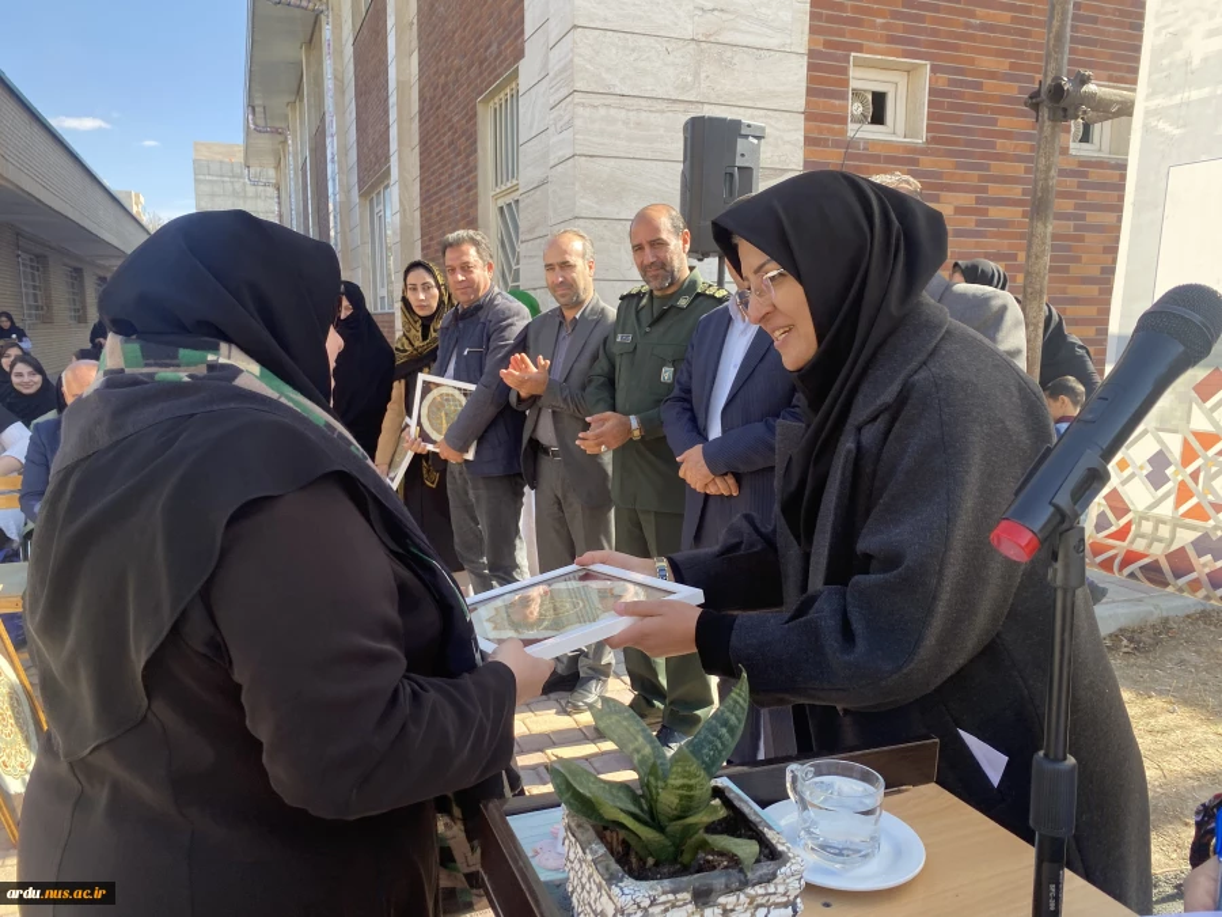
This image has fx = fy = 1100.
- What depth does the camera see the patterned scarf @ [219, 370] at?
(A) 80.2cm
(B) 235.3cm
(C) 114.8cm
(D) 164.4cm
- (C)
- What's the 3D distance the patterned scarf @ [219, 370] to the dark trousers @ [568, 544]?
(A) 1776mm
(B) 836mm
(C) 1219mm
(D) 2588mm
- (D)
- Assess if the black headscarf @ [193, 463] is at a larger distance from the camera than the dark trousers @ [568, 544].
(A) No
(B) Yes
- (A)
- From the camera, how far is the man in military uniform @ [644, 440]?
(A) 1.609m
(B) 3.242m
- (B)
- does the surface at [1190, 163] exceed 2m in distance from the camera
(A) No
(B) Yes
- (B)
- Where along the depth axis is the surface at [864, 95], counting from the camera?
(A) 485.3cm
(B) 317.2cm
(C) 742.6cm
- (A)
